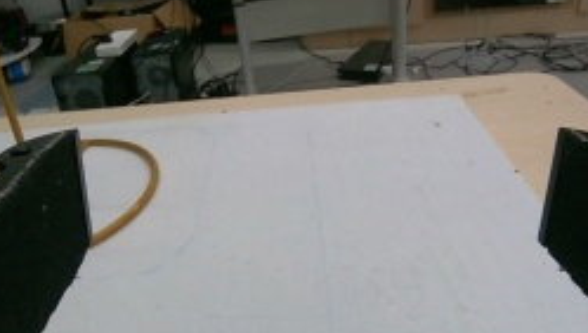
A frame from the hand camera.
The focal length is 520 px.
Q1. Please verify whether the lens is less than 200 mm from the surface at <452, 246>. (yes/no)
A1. No.

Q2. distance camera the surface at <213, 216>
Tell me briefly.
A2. Close to 307 mm.

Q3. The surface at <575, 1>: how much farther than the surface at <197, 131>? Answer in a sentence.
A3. I'd say 2065 mm.

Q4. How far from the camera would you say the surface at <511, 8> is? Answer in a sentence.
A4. That's 2532 mm.

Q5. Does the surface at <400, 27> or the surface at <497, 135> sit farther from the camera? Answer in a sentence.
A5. My answer is the surface at <400, 27>.

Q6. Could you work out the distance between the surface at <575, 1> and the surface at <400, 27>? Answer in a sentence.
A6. I get 1114 mm.

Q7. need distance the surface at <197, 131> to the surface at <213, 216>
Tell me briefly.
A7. Around 125 mm.

